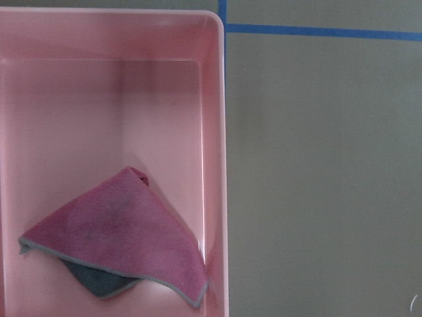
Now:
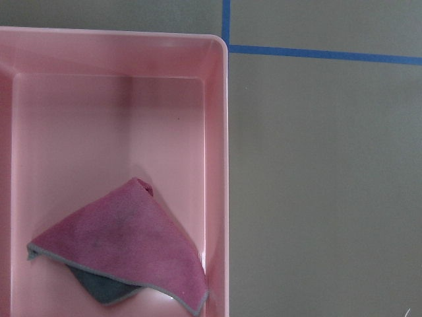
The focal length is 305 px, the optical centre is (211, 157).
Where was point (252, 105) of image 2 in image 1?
[252, 88]
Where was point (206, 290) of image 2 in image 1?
[206, 281]
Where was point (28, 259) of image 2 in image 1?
[21, 253]
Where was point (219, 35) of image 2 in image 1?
[215, 11]
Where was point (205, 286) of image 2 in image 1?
[204, 277]
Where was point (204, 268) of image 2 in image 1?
[204, 258]
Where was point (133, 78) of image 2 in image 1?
[125, 62]
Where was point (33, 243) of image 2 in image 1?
[24, 237]
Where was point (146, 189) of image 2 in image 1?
[141, 178]
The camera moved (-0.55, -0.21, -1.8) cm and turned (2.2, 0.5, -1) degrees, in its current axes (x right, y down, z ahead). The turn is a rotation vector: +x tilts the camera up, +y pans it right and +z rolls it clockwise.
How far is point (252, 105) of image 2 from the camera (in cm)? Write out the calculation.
In image 1: (252, 88)
Lens distortion: small
With the camera's turn undone = (252, 88) rotated by (-2.2, -0.5, 1) degrees = (250, 101)
Parallax in y = 101 − 105 = -4 px, too small to triangulate
Depth ≈ 38.4 cm
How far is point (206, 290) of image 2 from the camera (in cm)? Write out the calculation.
In image 1: (206, 281)
Lens distortion: small
With the camera's turn undone = (206, 281) rotated by (-2.2, -0.5, 1) degrees = (201, 295)
Parallax in x = 201 − 206 = -5 px, too small to triangulate
Depth ≈ 35.0 cm
